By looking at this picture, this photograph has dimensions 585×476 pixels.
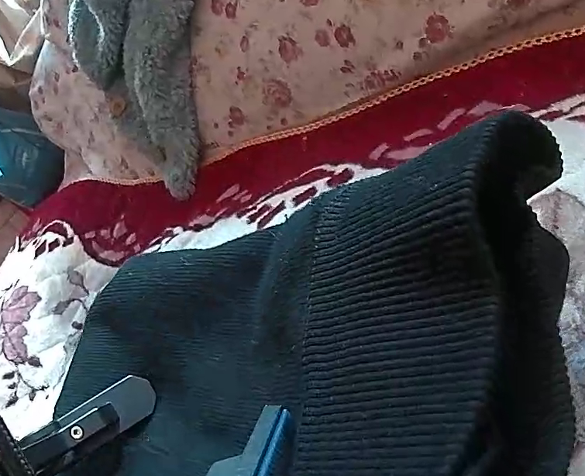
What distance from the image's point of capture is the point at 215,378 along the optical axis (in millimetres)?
161

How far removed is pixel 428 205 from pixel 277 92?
43.6 centimetres

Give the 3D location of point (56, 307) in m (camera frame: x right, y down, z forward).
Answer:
(-0.348, 0.089, 0.631)

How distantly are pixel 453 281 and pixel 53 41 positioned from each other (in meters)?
0.945

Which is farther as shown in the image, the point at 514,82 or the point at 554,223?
the point at 514,82

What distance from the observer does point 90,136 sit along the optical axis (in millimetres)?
802

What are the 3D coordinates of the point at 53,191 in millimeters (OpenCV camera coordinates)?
(-673, -146, 1220)

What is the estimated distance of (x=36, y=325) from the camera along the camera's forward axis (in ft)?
2.015

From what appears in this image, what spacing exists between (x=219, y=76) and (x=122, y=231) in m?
0.285

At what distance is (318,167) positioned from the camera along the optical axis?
1.314 feet

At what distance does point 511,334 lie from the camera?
0.071 m

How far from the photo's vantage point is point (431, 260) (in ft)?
0.256

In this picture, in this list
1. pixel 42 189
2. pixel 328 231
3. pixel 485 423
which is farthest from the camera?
pixel 42 189

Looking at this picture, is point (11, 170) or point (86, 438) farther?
point (11, 170)

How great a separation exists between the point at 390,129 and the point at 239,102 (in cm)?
22.6

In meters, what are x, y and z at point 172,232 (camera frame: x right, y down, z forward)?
(-0.148, -0.009, 0.575)

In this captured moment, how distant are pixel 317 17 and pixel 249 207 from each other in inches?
7.57

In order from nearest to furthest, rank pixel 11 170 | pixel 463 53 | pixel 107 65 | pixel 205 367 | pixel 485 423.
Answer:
pixel 485 423, pixel 205 367, pixel 463 53, pixel 107 65, pixel 11 170

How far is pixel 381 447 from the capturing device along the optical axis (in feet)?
0.233

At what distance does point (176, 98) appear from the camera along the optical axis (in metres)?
0.562

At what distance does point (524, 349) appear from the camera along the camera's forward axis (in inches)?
2.80
